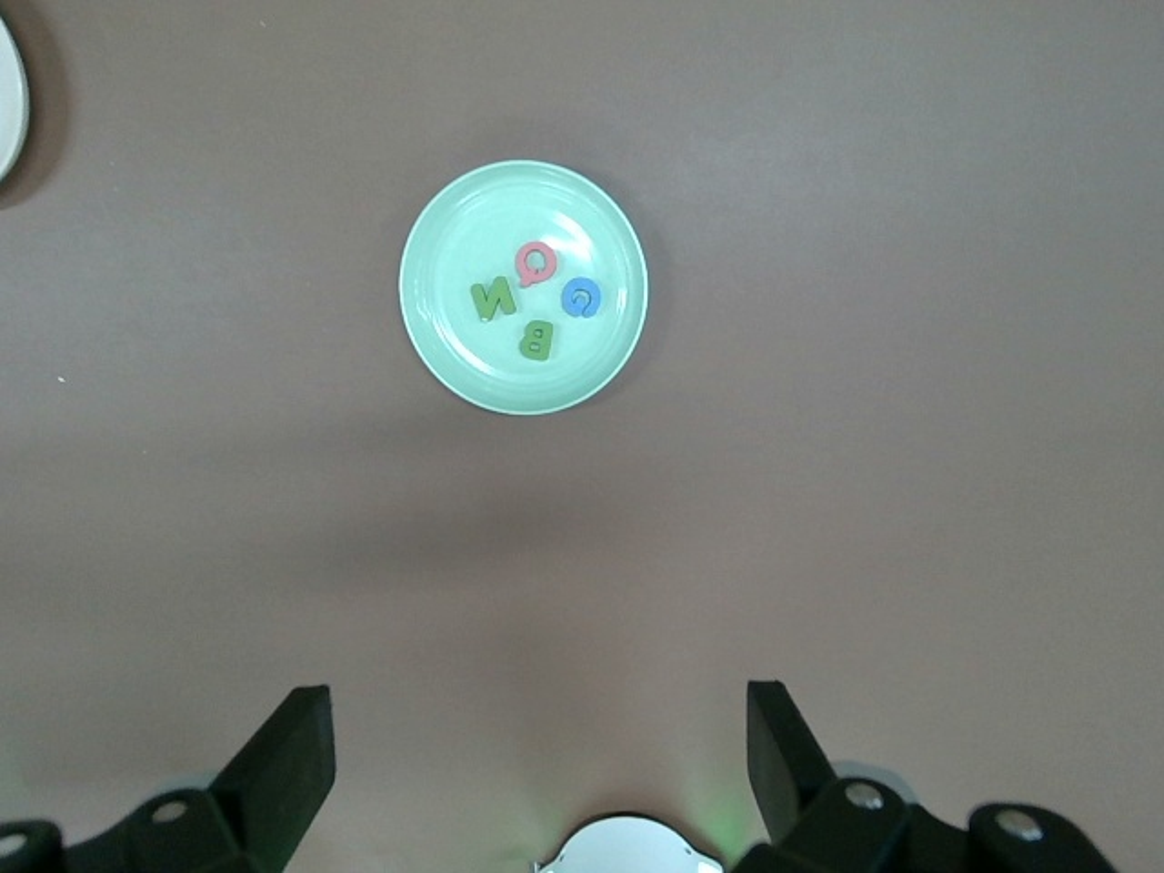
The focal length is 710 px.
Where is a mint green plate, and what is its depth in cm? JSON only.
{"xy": [444, 344], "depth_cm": 58.5}
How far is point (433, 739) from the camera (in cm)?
68.2
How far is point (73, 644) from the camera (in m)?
0.683
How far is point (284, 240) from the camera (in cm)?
58.4
